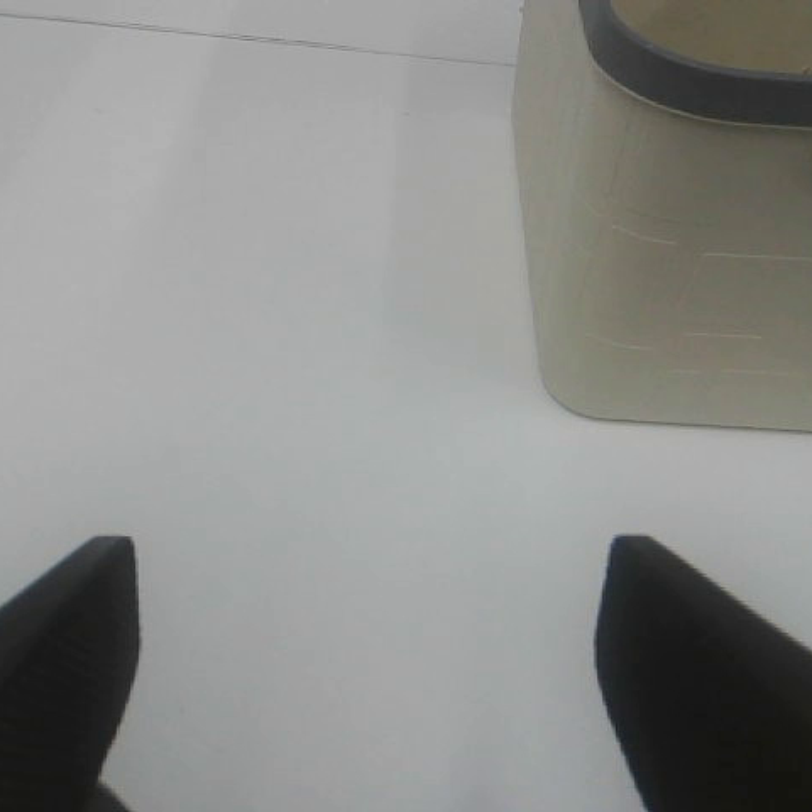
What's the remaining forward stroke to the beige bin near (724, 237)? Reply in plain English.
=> Projected onto the approach axis, the distance from the fingertips to the beige bin near (724, 237) comes to 0.234 meters.
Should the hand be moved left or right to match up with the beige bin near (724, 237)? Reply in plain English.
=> The beige bin near (724, 237) lies to the gripper's right.
